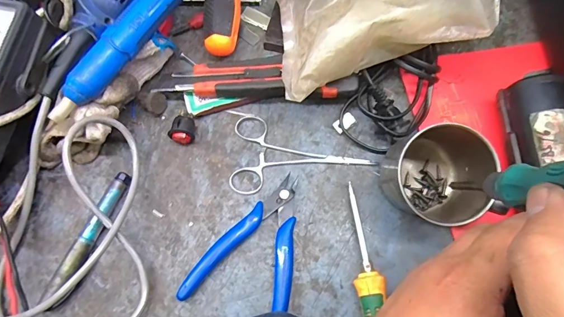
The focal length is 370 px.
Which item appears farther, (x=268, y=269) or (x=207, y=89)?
(x=207, y=89)

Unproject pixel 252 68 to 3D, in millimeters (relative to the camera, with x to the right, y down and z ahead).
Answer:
(-26, -78, 318)

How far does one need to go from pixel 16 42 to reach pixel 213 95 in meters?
0.148

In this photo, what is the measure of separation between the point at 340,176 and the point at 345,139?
35 mm

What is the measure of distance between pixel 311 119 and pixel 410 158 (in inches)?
3.66

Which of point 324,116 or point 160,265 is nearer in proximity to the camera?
point 160,265

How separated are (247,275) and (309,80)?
0.518ft

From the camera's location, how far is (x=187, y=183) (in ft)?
1.011

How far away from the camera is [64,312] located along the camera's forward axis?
0.273m

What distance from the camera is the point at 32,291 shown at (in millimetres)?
278

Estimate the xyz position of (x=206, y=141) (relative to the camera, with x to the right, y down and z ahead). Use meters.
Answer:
(-0.066, -0.015, 0.323)

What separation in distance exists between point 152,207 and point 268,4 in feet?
0.761

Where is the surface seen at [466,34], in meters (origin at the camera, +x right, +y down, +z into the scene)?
(0.143, -0.096, 0.281)

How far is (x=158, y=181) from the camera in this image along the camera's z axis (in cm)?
30.8

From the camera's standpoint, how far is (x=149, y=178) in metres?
0.309

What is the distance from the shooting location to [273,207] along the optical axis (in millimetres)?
294

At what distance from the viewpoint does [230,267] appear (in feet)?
0.936

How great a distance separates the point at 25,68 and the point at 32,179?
0.085 metres

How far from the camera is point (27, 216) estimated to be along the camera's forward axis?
0.291 meters

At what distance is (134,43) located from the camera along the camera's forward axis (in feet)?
0.930
